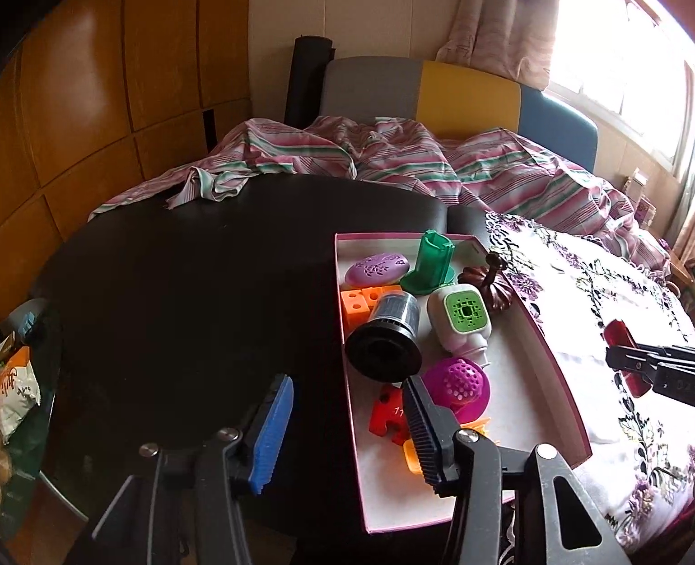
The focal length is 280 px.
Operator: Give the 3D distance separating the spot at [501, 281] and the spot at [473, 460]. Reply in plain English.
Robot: The Euclidean distance from the spot at [501, 281] to the spot at [473, 460] measures 25.1cm.
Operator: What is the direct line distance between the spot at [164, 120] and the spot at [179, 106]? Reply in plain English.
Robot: In the real scene, the spot at [164, 120] and the spot at [179, 106] are separated by 9.4cm, point to point.
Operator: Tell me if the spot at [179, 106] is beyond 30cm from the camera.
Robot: Yes
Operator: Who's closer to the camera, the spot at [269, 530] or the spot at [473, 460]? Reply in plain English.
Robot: Comparing the spot at [269, 530] with the spot at [473, 460], the nearer to the camera is the spot at [473, 460].
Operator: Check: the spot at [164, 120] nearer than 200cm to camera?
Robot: Yes
